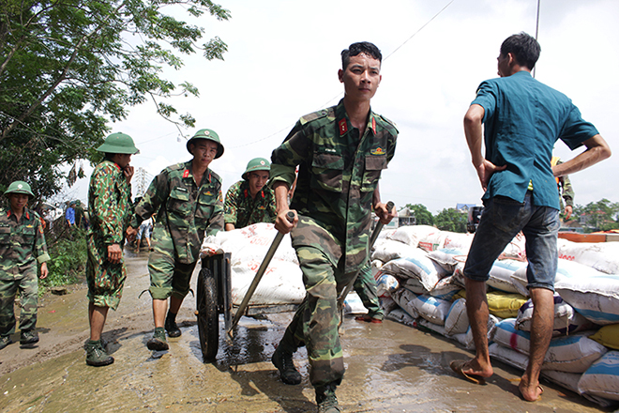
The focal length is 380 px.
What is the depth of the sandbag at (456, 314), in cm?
326.4
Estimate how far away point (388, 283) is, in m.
4.258
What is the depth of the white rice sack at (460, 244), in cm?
457.0
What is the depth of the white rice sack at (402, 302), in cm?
398.8
